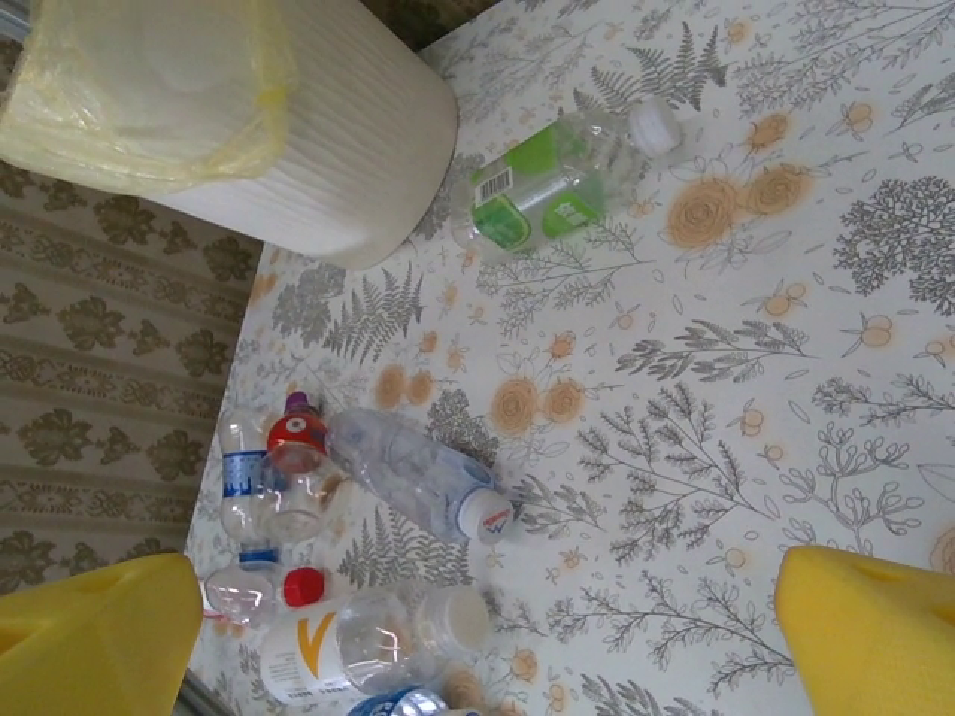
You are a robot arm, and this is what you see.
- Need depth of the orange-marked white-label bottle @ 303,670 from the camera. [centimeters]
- 38.4 centimeters
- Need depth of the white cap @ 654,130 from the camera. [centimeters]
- 34.8 centimeters
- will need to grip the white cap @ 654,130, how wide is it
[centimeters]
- 3.1 centimeters
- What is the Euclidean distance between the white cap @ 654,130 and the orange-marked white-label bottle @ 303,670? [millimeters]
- 411 millimeters
